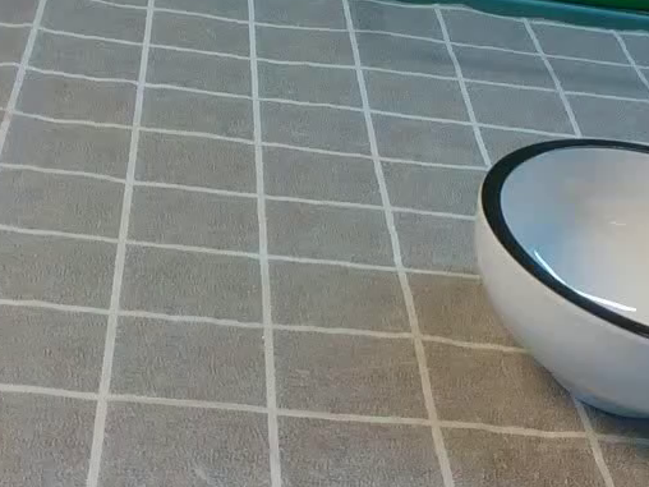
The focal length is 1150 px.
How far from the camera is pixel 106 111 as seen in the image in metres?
0.466

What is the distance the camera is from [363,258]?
0.409 m

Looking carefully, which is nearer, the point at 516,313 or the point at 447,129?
the point at 516,313

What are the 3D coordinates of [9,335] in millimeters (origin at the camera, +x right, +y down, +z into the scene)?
(-95, 28, 346)

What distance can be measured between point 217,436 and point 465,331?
10.0cm

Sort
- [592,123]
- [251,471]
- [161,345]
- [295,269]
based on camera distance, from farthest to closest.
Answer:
[592,123] → [295,269] → [161,345] → [251,471]

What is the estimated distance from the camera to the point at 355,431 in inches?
13.18

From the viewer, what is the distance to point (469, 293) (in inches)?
15.80

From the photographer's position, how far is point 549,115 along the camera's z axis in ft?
1.731

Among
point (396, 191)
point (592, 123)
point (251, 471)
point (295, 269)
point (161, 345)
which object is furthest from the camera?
point (592, 123)

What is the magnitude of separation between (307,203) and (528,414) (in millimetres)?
126

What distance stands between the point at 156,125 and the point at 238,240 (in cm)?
8.2

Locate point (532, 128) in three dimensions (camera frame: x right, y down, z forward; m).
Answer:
(0.092, -0.051, 0.513)

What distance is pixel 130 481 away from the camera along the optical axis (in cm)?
30.5

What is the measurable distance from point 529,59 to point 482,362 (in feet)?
0.811

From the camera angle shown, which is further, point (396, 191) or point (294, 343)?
point (396, 191)

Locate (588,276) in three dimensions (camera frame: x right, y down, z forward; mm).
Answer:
(86, 11, 379)

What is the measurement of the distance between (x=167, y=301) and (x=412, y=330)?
8.0 centimetres

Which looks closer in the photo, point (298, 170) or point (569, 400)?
point (569, 400)

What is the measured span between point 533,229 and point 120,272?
0.135 metres

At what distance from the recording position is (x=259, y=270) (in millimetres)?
393

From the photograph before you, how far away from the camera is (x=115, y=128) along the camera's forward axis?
456mm

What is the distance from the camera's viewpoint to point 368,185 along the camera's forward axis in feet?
1.480
